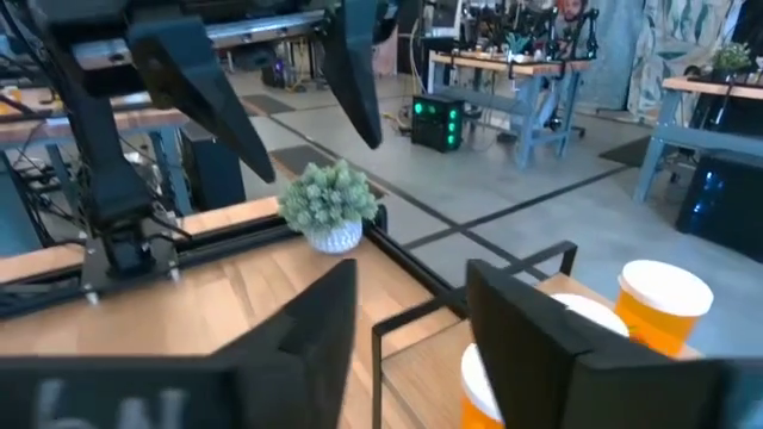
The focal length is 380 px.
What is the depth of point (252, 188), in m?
2.829
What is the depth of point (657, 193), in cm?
280.8
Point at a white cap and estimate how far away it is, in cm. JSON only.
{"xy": [661, 284], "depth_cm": 23.3}
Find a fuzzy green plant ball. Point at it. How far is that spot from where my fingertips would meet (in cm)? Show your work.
Where the fingertips would meet: pixel (418, 277), depth ~ 10.9 cm
Fuzzy green plant ball: pixel (327, 200), depth ~ 58.3 cm
Forward = object depth - fingertip depth = 58.3 - 10.9 = 47.4 cm
Right of the fingertips ~ -9.2 cm
Down from the fingertips ~ -3.6 cm
Total distance = sqrt(forward**2 + right**2 + down**2) = sqrt(47.4**2 + (-9.2)**2 + (-3.6)**2) = 48.4 cm
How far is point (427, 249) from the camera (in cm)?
218.0
